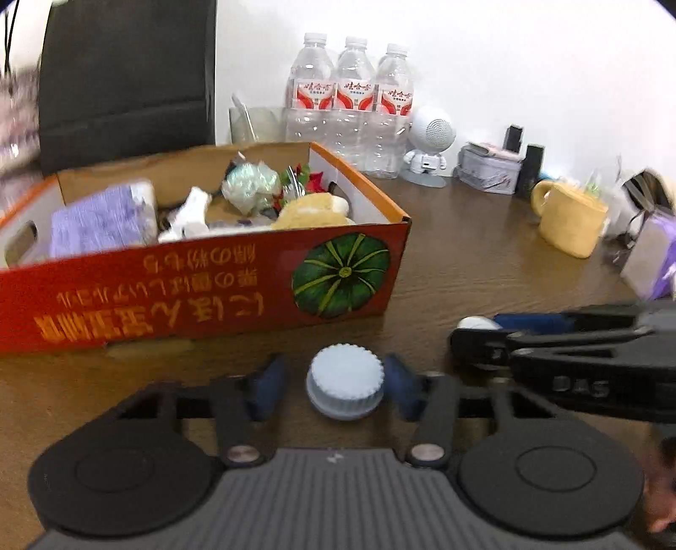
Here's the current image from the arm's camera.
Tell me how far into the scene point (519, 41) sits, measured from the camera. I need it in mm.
410 millimeters

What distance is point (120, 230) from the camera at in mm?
221 millimeters

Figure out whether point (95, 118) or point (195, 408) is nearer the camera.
point (195, 408)

